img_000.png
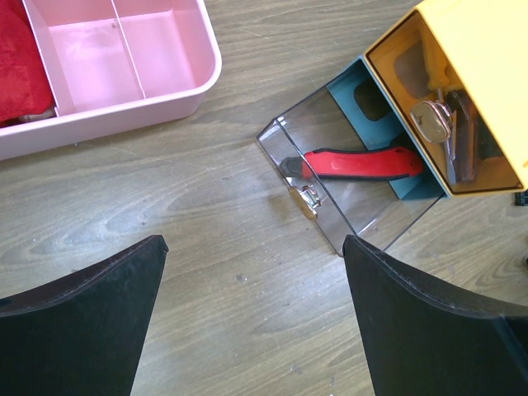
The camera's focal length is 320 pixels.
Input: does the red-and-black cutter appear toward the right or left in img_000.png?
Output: right
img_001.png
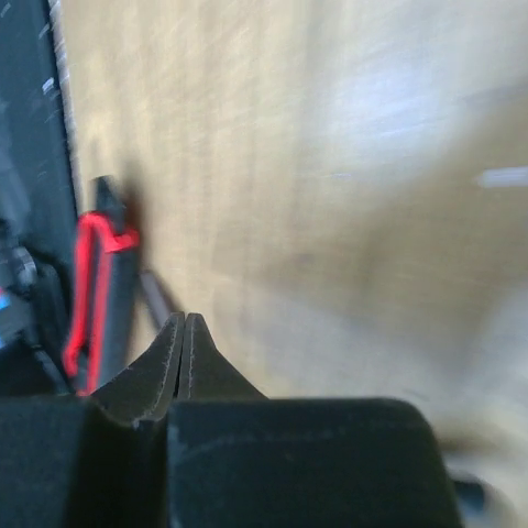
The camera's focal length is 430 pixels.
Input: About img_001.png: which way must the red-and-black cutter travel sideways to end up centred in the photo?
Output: right
